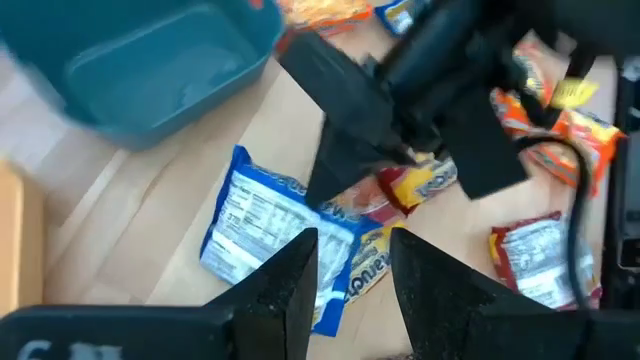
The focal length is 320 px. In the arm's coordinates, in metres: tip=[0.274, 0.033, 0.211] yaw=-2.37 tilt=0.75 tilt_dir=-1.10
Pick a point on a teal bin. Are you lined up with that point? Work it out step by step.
Teal bin: at (143, 61)
Where the gripper would land, going straight down: (273, 282)
Offset right in the image: about -0.149 m
Offset up in the image: about 0.219 m
Image right, in the arm's axes = (cos(yaw), sin(yaw)) = (cos(-2.37), sin(-2.37)) = (-0.717, -0.697)
Image up, in the arm's axes = (-sin(yaw), cos(yaw)) = (0.697, -0.717)
Move = offset right * image right + offset up * image up = -0.149 * (-0.717, -0.697) + 0.219 * (0.697, -0.717) = (0.259, -0.053) m
Goal = tip + move = (0.274, 0.033) + (0.259, -0.053) = (0.533, -0.020) m
Distance to move = sqrt(0.259^2 + (-0.053)^2) = 0.264 m
Lined up (within 0.02 m)? 0.264 >= 0.02, so no
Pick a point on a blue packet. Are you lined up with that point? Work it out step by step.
Blue packet: at (263, 215)
Where the gripper would land, going straight down: (273, 282)
Offset right in the image: about -0.018 m
Offset up in the image: about 0.048 m
Image right, in the arm's axes = (cos(yaw), sin(yaw)) = (cos(-2.37), sin(-2.37)) = (-0.717, -0.697)
Image up, in the arm's axes = (-sin(yaw), cos(yaw)) = (0.697, -0.717)
Move = offset right * image right + offset up * image up = -0.018 * (-0.717, -0.697) + 0.048 * (0.697, -0.717) = (0.046, -0.022) m
Goal = tip + move = (0.274, 0.033) + (0.046, -0.022) = (0.320, 0.011) m
Distance to move = sqrt(0.046^2 + (-0.022)^2) = 0.051 m
Lined up (within 0.02 m)? 0.051 >= 0.02, so no
